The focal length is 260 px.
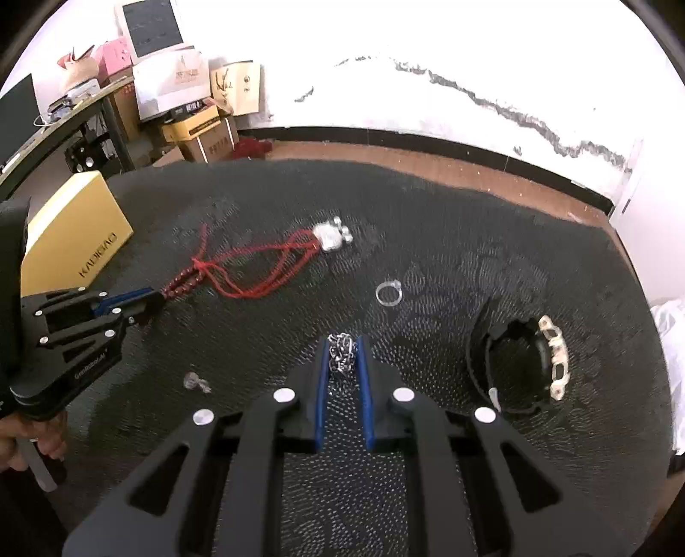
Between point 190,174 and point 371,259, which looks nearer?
point 371,259

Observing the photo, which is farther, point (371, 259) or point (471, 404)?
point (371, 259)

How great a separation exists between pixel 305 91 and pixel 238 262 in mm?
1452

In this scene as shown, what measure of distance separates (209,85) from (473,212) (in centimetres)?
171.4

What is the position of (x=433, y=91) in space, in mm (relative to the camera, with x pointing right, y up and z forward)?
(453, 953, 1015)

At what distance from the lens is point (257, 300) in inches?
7.88

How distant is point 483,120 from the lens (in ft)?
3.367

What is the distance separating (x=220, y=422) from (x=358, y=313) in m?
0.134

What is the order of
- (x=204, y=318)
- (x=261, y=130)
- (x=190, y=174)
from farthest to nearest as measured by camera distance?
(x=261, y=130) → (x=190, y=174) → (x=204, y=318)

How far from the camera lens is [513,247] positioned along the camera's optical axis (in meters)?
0.223

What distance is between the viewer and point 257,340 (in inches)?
7.03

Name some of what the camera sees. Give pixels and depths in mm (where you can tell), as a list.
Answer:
- necklace (257, 266)
- bunched silver chain (341, 356)
- mat (471, 240): 230 mm
- cream band (527, 364)
- clear ring (388, 294)

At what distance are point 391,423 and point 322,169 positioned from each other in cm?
31.9

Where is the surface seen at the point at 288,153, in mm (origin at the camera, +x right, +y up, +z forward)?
(-322, 741, 1379)

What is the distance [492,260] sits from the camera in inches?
8.39

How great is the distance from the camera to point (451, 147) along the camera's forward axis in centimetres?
120.8

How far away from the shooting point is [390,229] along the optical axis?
0.242 meters

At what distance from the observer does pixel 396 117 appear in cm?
119.6
